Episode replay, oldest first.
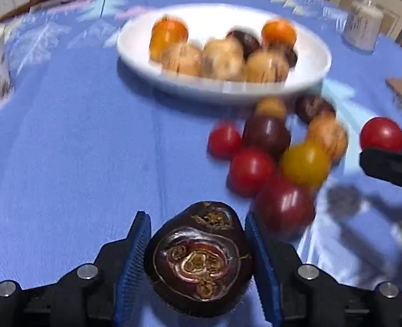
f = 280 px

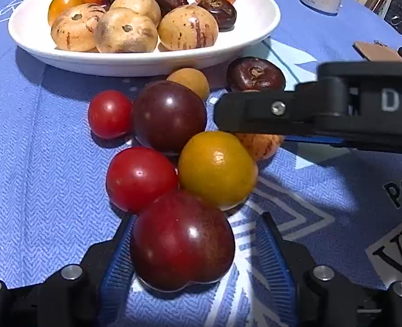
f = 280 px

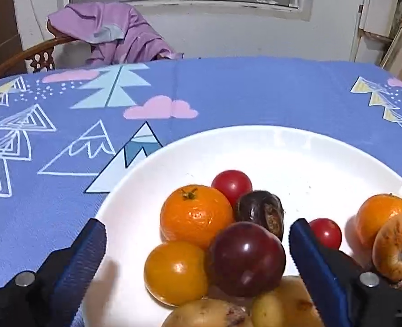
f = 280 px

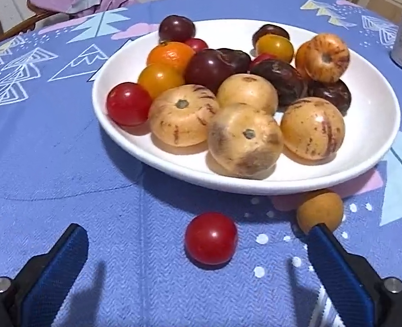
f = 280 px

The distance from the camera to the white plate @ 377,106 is 0.198 meters.
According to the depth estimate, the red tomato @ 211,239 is 0.131 meters from the camera.
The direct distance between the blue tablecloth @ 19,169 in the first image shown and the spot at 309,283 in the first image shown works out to 0.225 meters.
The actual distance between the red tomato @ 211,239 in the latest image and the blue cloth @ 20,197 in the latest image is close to 0.145 meters.
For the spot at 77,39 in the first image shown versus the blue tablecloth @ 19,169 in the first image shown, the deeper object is the spot at 77,39 in the first image shown.
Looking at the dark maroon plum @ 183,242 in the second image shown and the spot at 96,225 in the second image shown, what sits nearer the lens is the dark maroon plum @ 183,242 in the second image shown.
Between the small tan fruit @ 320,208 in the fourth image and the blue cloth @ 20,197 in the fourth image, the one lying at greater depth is the blue cloth.
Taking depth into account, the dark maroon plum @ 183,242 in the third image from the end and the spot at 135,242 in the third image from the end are 0.019 meters apart.
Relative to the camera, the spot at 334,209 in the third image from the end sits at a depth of 0.145 meters.
